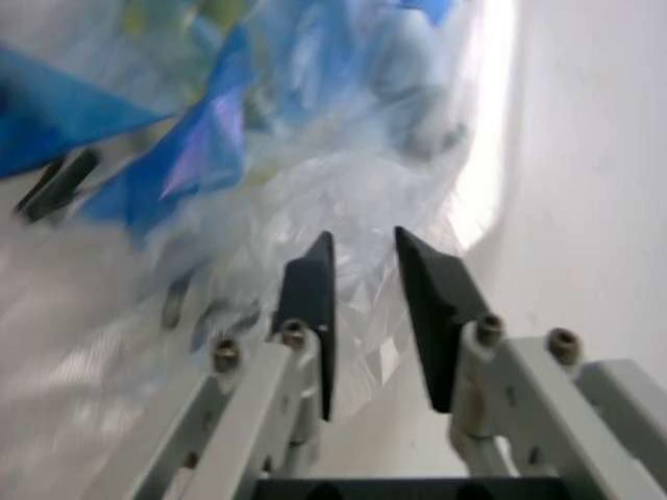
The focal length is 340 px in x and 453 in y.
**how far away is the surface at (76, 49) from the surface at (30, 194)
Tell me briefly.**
66 mm or so.

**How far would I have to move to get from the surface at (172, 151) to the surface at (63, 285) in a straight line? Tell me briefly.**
Around 83 mm, point to point.

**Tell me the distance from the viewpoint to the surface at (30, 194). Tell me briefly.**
Maybe 186 mm.

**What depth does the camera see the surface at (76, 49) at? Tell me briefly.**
188 mm.

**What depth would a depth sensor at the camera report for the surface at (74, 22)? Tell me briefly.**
About 187 mm.

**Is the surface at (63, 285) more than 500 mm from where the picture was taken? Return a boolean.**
False

